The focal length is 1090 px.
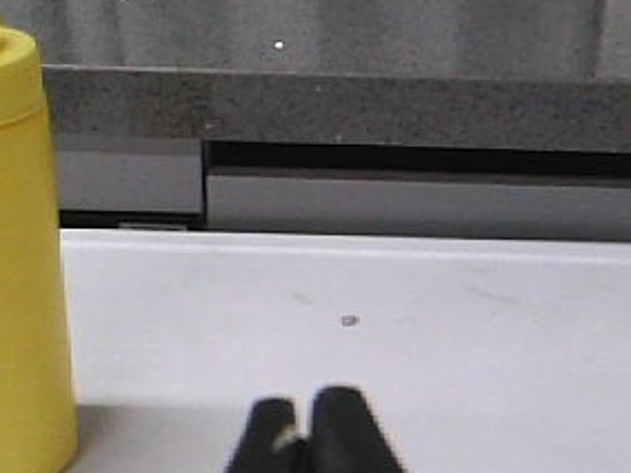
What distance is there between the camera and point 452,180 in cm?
60.6

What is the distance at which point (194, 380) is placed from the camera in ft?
1.567

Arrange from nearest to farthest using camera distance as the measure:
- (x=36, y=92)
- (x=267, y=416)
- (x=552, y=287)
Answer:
(x=267, y=416) → (x=36, y=92) → (x=552, y=287)

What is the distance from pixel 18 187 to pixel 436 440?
19.5 cm

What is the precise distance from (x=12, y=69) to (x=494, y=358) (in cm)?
25.7

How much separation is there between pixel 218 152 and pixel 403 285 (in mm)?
139

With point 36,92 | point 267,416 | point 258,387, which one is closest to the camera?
point 267,416

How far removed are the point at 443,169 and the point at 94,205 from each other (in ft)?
0.653

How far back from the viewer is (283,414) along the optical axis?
117 millimetres

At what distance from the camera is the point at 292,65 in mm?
576

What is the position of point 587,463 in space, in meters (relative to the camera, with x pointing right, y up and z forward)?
(0.105, -0.087, 0.431)

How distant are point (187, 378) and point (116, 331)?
53mm

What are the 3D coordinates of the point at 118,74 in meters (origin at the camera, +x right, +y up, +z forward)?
(-0.103, 0.085, 0.567)

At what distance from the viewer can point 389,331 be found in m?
0.516

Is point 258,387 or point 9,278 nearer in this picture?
point 9,278

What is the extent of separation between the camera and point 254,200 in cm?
61.5

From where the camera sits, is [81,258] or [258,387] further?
[81,258]

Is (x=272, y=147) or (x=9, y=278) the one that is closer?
(x=9, y=278)

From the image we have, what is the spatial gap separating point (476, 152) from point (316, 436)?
523 mm

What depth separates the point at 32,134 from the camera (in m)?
0.353

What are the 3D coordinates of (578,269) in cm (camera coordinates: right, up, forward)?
(13.7, -1.7, 57.4)

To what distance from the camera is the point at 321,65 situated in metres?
0.576

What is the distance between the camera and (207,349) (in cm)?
50.0
